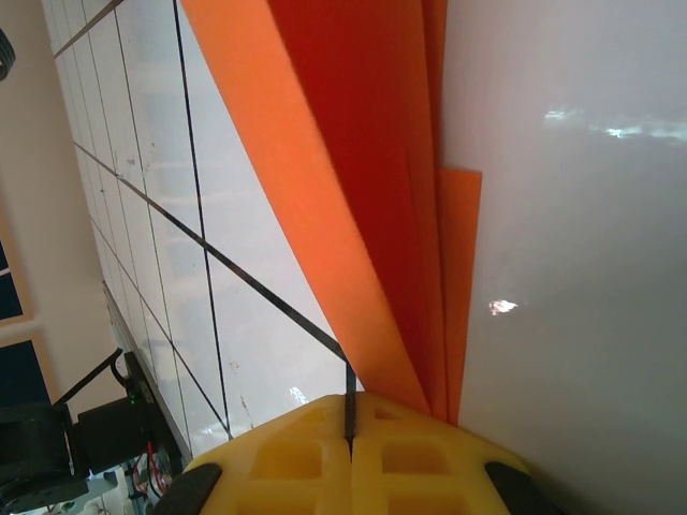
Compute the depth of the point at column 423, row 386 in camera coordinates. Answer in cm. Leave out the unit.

7.3

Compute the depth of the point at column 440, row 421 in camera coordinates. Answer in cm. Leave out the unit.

7.6

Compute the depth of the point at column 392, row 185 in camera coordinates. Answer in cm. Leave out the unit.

6.1

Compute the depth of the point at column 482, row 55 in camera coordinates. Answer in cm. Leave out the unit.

5.3

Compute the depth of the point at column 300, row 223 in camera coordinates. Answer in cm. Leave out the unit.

7.4

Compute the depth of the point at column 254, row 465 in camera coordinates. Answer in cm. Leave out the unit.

6.6

